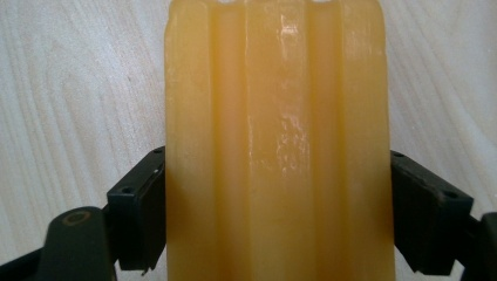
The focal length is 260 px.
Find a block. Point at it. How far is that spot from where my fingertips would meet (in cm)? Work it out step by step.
Where the fingertips would meet: at (268, 155), depth ≈ 11.2 cm
Block: at (276, 145), depth ≈ 7.4 cm
Ahead = object depth - fingertip depth = 7.4 - 11.2 = -3.8 cm
Right of the fingertips ≈ -0.1 cm
Down from the fingertips ≈ -0.5 cm
Straight-line distance = √(ahead² + right² + down²) = √((-3.8)² + (-0.1)² + (-0.5)²) = 3.8 cm
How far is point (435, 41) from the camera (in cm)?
11.4
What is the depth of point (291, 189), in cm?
7.4
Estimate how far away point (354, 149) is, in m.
0.075
